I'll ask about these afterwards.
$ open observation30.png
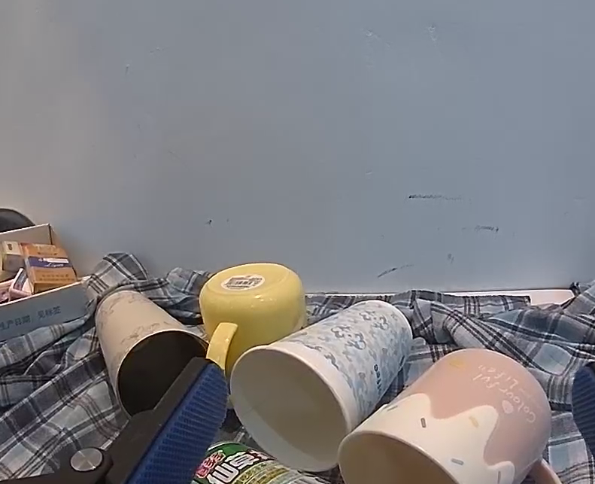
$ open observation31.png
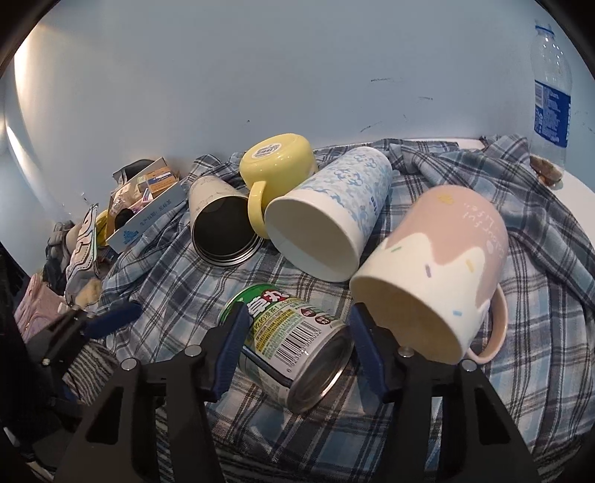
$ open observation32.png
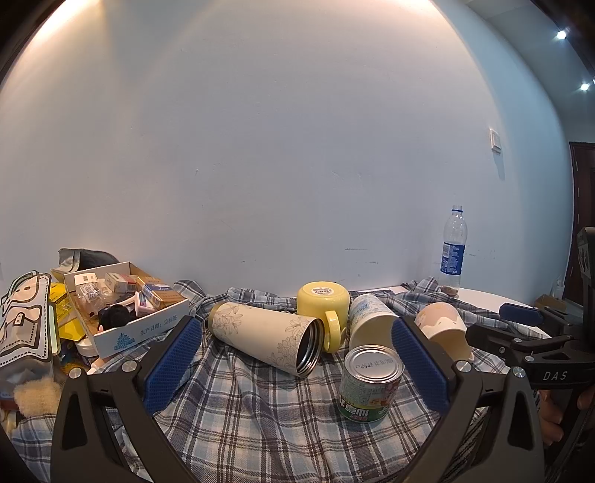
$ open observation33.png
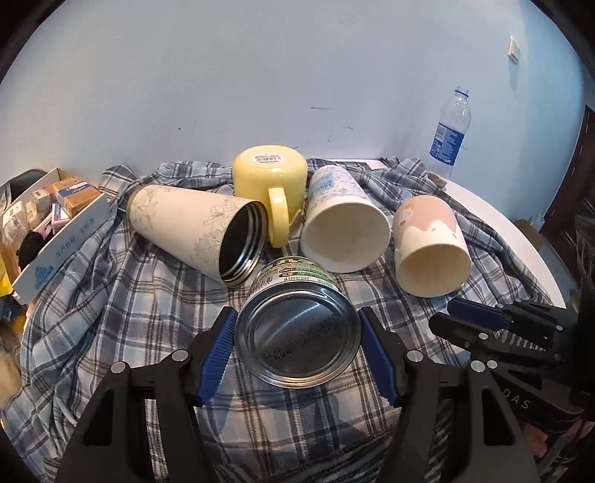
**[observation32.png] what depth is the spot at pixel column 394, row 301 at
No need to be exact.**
about 43 cm

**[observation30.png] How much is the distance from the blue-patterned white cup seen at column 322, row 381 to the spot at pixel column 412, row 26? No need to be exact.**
about 37 cm

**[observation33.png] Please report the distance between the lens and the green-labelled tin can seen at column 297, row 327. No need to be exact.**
about 11 cm

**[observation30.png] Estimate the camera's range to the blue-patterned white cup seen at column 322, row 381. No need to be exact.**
about 25 cm

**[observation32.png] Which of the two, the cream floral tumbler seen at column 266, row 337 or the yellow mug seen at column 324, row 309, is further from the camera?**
the yellow mug

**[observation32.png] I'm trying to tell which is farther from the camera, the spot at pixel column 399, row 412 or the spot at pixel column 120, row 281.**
the spot at pixel column 120, row 281

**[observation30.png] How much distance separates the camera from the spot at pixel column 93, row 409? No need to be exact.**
about 34 cm

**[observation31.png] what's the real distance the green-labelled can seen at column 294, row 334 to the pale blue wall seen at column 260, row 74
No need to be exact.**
about 41 cm

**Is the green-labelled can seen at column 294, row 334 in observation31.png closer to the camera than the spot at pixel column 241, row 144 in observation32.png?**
yes

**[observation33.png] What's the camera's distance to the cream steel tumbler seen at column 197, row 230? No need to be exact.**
about 18 cm

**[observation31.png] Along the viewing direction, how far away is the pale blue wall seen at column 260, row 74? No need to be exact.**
about 31 cm

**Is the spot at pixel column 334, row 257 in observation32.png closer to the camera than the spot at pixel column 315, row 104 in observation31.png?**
no

